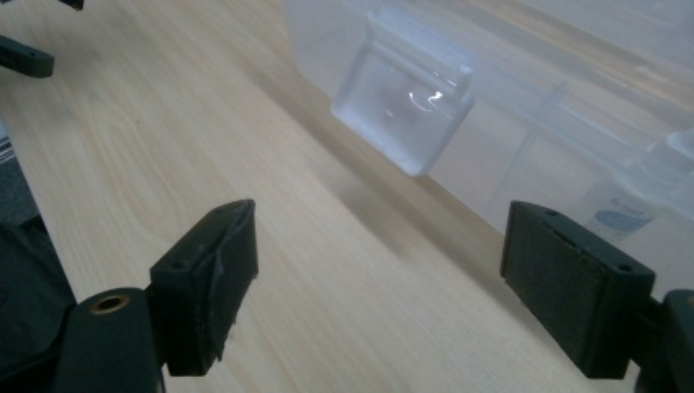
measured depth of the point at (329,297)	20 cm
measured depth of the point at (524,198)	18 cm
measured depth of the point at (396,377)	18 cm
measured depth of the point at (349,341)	19 cm
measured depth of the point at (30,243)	32 cm
